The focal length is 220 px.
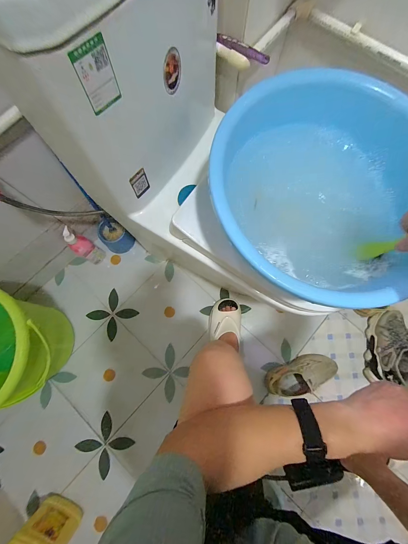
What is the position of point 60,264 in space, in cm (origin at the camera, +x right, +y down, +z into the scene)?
(-54.5, -3.0, 84.0)

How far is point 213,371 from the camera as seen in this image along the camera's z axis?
1.128 feet

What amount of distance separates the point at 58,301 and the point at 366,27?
121.1 centimetres

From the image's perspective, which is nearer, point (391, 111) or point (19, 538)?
point (391, 111)

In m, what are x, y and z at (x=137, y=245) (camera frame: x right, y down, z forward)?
(-0.258, -0.102, 0.853)

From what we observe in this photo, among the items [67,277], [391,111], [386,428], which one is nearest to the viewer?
[386,428]

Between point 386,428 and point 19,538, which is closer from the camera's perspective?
point 386,428

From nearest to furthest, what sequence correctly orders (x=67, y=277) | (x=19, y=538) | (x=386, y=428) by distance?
(x=386, y=428) < (x=19, y=538) < (x=67, y=277)

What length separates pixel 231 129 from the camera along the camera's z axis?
13.31 inches

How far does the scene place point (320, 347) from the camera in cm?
82.6

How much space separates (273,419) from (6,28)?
482mm

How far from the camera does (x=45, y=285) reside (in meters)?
0.81

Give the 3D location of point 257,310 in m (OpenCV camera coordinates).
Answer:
(0.208, 0.149, 0.857)

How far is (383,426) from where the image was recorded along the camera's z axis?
0.27 metres

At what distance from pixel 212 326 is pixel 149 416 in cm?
37.0

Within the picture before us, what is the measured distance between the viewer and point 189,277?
2.835ft

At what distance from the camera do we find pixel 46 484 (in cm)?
69.6

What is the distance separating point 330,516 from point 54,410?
0.95m

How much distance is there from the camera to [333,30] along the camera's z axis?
0.47m

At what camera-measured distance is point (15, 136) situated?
494 millimetres

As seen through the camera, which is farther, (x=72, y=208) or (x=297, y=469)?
(x=72, y=208)

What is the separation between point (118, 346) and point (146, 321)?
128mm

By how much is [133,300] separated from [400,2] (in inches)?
39.99
